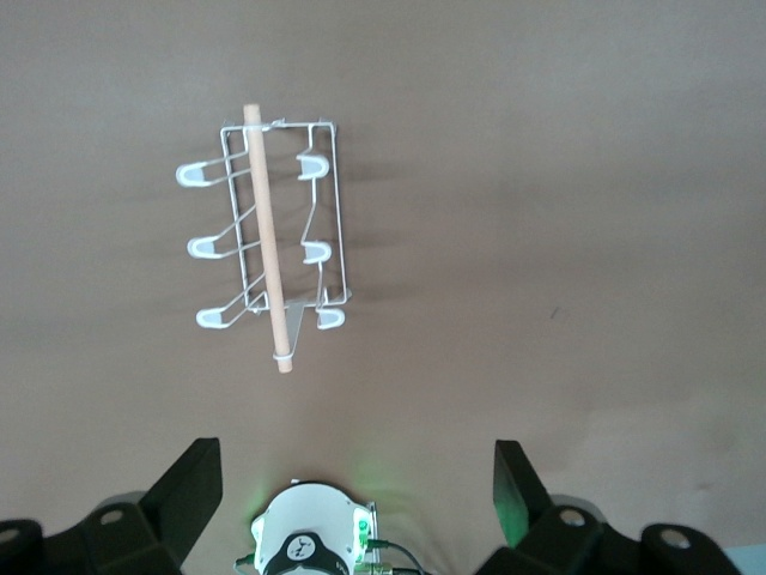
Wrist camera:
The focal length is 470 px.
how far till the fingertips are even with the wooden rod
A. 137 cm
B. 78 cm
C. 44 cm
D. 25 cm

D. 25 cm

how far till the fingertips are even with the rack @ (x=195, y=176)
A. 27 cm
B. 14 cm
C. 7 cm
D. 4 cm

A. 27 cm

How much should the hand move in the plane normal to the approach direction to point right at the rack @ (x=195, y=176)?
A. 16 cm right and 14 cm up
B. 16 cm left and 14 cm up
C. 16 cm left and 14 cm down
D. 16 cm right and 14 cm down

B. 16 cm left and 14 cm up

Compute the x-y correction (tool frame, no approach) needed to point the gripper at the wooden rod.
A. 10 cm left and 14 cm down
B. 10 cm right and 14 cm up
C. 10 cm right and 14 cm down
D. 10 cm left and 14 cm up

D. 10 cm left and 14 cm up

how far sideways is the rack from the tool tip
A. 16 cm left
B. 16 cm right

A. 16 cm left

